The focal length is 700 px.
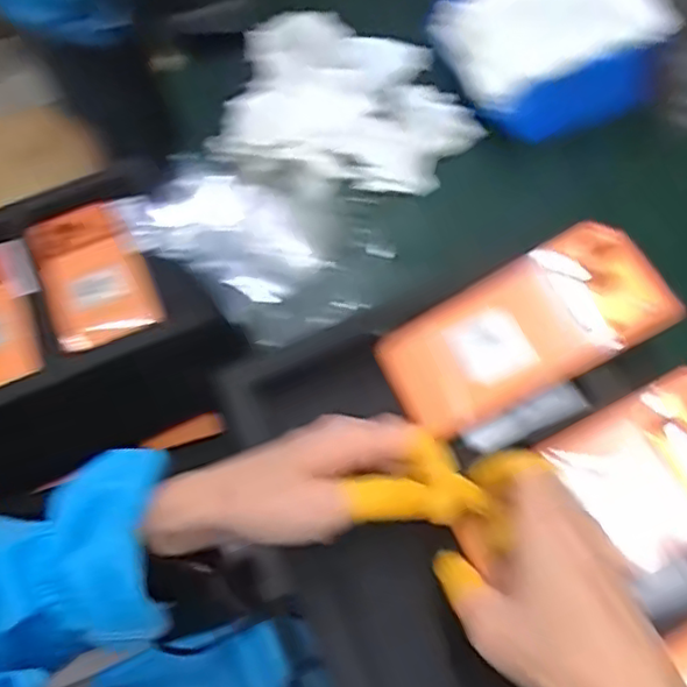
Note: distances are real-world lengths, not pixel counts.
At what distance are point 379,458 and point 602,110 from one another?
350mm

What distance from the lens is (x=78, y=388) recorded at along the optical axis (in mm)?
554

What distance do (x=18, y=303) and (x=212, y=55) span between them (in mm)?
293

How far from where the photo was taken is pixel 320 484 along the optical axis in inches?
13.11

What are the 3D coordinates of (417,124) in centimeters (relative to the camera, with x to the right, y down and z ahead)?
(6.1, -17.1, 57.5)

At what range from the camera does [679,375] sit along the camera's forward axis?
1.225 feet

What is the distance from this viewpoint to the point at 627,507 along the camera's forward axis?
35.5cm

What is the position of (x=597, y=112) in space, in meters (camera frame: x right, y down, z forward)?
(0.195, -0.172, 0.540)

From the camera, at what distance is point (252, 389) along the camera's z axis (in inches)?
17.85

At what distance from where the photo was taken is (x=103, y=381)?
0.56m

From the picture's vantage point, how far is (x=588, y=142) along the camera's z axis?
0.56 meters

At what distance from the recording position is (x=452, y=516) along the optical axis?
13.67 inches

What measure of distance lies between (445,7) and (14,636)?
20.60 inches

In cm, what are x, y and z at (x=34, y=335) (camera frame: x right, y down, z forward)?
(-26.7, -0.2, 62.3)

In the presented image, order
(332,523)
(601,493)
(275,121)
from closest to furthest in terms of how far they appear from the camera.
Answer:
1. (332,523)
2. (601,493)
3. (275,121)

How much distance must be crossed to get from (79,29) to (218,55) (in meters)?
0.28

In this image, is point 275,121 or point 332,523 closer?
point 332,523

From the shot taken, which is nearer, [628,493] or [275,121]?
[628,493]

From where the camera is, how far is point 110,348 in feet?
1.88

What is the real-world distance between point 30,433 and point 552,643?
1.436 ft

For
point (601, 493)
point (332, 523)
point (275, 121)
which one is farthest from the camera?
point (275, 121)

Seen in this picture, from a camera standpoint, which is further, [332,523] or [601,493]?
[601,493]

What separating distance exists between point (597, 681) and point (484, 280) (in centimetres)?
25.8
